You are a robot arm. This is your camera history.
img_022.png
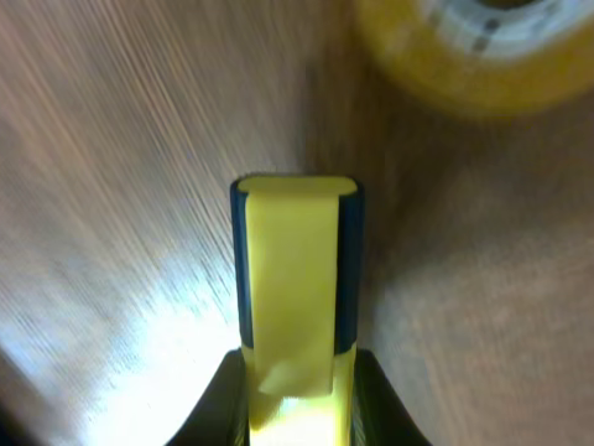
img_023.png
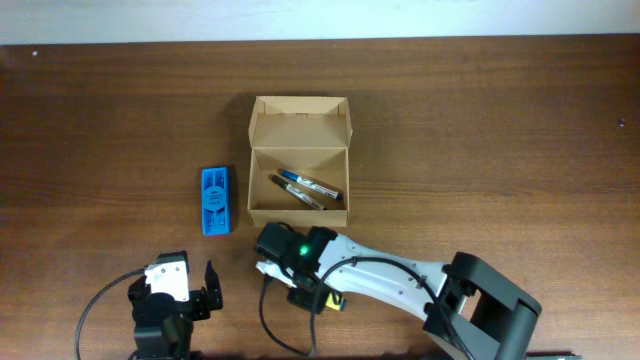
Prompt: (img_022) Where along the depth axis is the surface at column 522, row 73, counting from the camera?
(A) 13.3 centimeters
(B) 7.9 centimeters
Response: B

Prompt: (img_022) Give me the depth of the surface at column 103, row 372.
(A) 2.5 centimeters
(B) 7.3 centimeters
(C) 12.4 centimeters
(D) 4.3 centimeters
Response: C

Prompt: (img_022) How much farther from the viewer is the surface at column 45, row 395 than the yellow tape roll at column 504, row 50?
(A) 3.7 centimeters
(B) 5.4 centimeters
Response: B

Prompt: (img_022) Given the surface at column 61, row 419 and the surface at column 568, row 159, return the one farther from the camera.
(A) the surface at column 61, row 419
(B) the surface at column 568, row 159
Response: A

